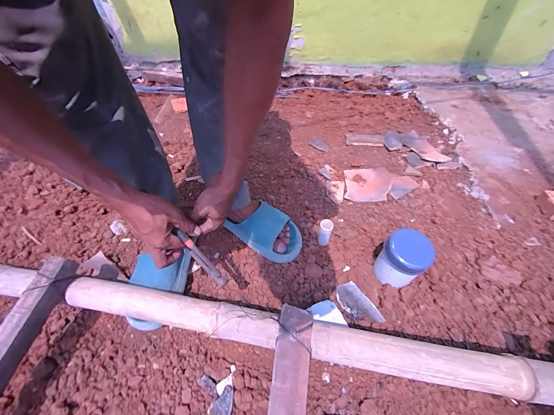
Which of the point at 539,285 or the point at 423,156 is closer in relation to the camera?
the point at 539,285

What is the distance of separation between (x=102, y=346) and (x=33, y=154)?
41.3 centimetres

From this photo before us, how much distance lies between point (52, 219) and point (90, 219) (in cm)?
10.7

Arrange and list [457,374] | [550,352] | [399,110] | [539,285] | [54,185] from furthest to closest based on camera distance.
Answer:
[399,110] > [54,185] > [539,285] > [550,352] > [457,374]

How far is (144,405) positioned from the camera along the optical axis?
443 mm

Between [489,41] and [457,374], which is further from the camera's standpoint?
[489,41]

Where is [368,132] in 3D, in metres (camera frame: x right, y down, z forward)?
(0.364, -0.297, 0.972)

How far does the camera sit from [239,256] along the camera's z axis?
0.635 m

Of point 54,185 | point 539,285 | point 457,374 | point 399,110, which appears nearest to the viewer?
point 457,374

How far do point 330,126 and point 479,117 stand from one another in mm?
571

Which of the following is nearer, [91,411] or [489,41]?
[91,411]

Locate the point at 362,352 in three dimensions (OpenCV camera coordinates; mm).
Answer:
(140, 236, 397)

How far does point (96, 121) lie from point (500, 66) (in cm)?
158.9

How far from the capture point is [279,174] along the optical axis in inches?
33.04

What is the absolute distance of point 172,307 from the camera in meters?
0.448

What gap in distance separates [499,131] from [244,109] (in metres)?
1.047

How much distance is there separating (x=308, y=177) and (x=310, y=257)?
30.7 cm

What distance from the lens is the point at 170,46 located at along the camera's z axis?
1.322 meters

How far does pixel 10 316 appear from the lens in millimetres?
414

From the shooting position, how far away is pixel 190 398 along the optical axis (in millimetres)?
450

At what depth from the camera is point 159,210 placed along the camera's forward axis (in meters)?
0.389

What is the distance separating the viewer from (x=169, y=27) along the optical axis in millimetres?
1260

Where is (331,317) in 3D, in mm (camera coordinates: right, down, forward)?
(108, 218, 488)
